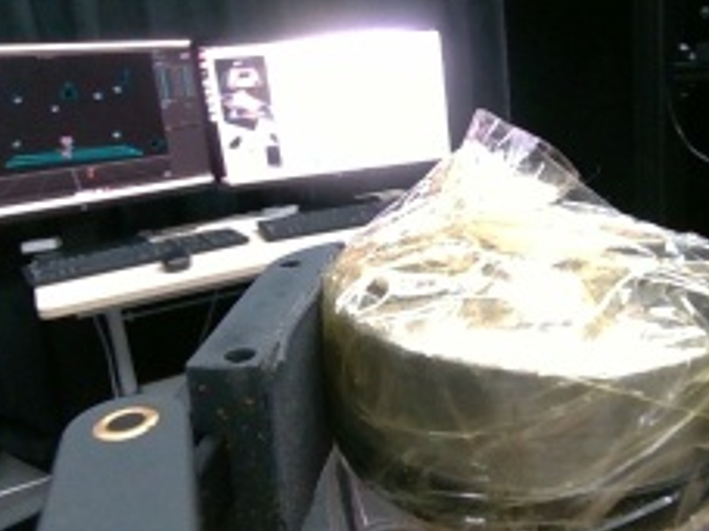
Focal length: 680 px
Q1. Has the surface at (157, 284) got more than 1 m of space between it and the camera?
A1. Yes

Q2. What's the distance to the surface at (20, 41) from the camera position in meters?
A2. The camera is separated from the surface at (20, 41) by 1.73 m.

Q3. farther from camera: the surface at (29, 361) than the surface at (247, 386)?
A3. Yes

Q4. Check whether the distance from the camera to the surface at (393, 175) is below 5 m.
A4. Yes

Q5. How far is the surface at (228, 23) from where the picture was taken in meters?
A5. The image puts the surface at (228, 23) at a depth of 2.08 m.

Q6. Depth to the surface at (45, 346), please. I need it in meters.
A6. The surface at (45, 346) has a depth from the camera of 1.82 m.

